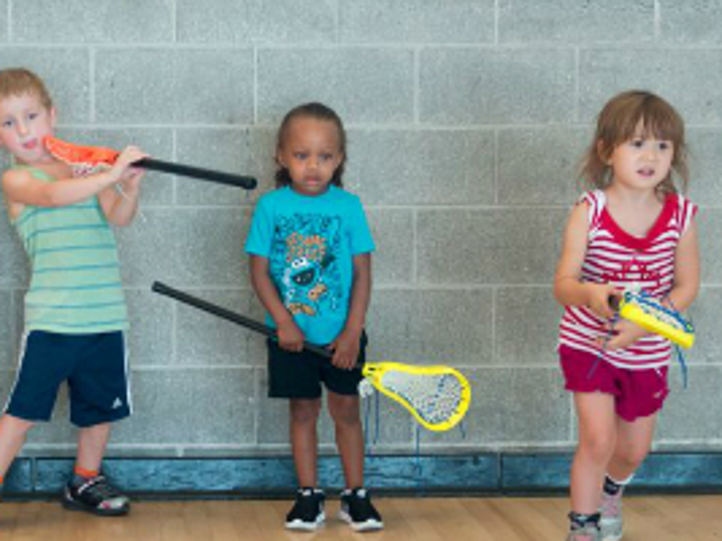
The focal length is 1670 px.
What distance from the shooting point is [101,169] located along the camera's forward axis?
371 cm

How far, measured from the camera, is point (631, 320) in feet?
11.5

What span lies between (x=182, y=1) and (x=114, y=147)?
401mm

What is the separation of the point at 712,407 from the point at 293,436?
1177 millimetres

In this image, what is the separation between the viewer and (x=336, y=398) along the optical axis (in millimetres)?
4010

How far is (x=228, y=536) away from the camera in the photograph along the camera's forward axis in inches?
152

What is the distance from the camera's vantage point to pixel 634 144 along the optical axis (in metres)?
3.70

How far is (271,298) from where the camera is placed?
3.90 m

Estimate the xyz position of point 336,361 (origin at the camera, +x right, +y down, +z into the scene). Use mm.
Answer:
(-57, 208, 3877)

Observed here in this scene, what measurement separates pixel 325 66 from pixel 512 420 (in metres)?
1.04

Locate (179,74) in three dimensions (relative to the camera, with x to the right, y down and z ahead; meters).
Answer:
(-0.45, -0.49, 4.17)

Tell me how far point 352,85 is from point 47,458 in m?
1.23

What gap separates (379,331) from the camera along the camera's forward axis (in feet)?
14.2

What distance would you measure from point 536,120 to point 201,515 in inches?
51.4

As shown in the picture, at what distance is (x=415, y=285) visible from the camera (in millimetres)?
4339

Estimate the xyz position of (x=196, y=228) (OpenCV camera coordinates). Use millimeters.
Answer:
(-414, -106, 4220)

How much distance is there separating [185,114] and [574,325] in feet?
3.63

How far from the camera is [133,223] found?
420 cm

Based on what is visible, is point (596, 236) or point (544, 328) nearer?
point (596, 236)
